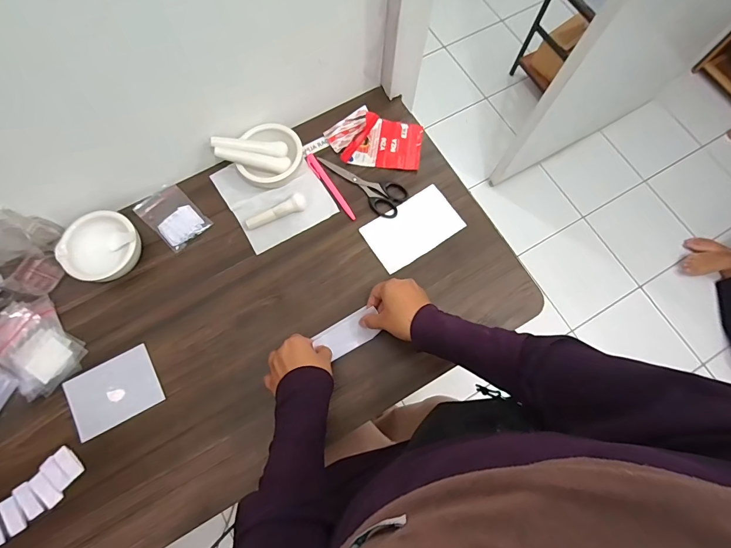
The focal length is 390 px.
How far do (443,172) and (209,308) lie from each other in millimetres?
400

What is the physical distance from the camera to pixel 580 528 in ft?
0.557

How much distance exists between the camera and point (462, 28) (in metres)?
1.955

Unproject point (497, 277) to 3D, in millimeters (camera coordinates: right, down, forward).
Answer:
(191, 5, 558)

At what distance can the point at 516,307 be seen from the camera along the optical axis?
0.545 m

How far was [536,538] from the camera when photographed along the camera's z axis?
17.7 cm

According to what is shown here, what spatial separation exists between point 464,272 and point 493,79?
138.0 cm

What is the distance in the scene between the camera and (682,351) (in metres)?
1.286

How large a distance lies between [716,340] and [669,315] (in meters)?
0.162

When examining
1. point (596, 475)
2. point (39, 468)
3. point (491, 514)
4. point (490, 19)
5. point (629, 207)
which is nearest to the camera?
point (596, 475)

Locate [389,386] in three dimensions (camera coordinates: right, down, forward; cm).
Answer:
(3.3, 15.4, 52.9)

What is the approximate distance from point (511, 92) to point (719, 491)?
1.673 m

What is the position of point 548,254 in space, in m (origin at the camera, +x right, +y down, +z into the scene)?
(0.710, -0.074, 1.503)

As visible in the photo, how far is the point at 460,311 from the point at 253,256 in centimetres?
30.9

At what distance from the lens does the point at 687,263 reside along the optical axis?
1351 millimetres

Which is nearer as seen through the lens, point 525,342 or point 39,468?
point 525,342

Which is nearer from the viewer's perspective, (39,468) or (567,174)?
(39,468)

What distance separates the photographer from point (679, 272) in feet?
4.442

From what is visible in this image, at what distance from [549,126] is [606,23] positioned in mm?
598

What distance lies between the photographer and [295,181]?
1.961 ft

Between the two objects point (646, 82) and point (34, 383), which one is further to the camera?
point (646, 82)

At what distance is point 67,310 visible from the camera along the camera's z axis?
1.770 ft

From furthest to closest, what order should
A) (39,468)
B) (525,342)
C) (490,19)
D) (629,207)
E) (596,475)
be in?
(490,19) → (629,207) → (39,468) → (525,342) → (596,475)
